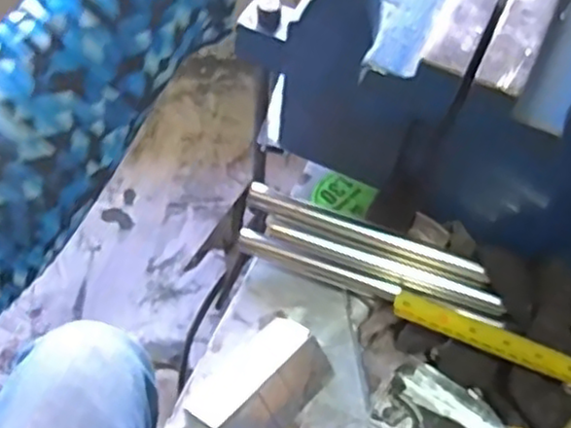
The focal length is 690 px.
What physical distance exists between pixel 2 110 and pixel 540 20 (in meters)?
0.266

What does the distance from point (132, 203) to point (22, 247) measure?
0.923 m

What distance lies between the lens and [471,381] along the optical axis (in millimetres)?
510

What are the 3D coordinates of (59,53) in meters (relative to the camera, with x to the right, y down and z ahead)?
(-0.085, -0.060, 0.253)

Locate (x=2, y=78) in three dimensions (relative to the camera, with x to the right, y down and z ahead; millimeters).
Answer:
(-106, -51, 251)

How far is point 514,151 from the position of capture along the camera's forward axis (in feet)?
1.442

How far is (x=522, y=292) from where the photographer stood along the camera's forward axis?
0.530 m

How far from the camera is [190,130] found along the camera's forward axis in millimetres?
1264

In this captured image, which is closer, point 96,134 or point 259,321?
point 96,134

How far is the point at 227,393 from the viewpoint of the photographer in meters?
0.496

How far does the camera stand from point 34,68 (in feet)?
0.827

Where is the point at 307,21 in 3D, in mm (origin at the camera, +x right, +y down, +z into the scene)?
(14, -126, 451)

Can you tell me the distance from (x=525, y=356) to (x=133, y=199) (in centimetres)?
81.2

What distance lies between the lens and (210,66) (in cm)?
129.9

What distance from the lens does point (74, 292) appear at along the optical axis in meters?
1.095

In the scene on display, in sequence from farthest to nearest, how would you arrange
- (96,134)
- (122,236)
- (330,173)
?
1. (122,236)
2. (330,173)
3. (96,134)

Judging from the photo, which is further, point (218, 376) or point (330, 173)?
point (330, 173)

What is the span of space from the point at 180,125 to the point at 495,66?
962 mm

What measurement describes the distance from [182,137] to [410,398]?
2.715 ft

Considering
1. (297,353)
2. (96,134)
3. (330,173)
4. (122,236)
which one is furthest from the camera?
(122,236)

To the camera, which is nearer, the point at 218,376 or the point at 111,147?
the point at 111,147

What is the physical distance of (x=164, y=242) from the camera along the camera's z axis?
114.3cm

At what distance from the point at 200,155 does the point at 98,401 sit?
765 mm
